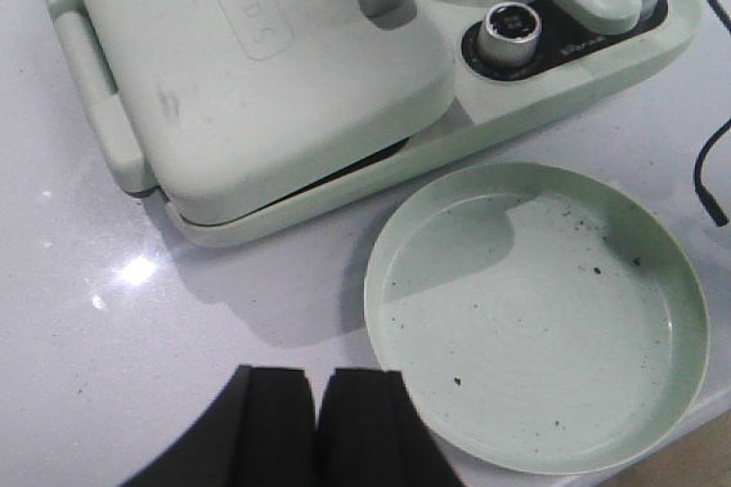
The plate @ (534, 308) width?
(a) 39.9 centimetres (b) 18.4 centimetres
b
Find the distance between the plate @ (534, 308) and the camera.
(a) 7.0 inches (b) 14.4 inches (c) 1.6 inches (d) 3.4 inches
b
